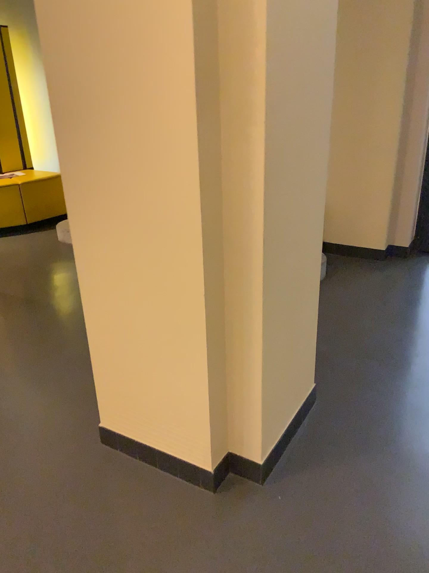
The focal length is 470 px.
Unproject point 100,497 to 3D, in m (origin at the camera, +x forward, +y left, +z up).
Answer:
(1.73, 0.41, -0.79)

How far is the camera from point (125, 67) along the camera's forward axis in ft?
4.25

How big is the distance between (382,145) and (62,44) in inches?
107

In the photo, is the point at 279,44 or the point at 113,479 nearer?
the point at 279,44

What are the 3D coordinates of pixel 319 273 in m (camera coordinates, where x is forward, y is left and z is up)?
(2.18, -0.49, 0.03)

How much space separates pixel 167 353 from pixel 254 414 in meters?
0.37

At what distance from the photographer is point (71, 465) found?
1874 mm

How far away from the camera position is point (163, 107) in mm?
1282

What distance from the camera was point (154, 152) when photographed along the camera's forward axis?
1.34 metres

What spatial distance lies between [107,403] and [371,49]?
2927mm

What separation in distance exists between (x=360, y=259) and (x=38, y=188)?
3238 mm

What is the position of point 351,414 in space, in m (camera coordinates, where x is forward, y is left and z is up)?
(2.11, -0.61, -0.59)

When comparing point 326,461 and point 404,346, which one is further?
point 404,346

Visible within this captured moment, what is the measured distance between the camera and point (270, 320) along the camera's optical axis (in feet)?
5.22

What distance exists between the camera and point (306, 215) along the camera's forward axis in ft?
5.60

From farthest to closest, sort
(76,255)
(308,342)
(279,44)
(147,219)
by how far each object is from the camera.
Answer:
(308,342)
(76,255)
(147,219)
(279,44)

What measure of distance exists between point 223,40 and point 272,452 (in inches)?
57.0

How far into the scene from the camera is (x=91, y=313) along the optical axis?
68.0 inches

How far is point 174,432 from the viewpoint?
5.68 feet

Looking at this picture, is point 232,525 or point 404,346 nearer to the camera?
point 232,525

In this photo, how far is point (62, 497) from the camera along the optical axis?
5.68 feet

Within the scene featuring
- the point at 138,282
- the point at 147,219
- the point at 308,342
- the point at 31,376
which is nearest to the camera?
the point at 147,219

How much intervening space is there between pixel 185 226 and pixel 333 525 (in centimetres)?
112
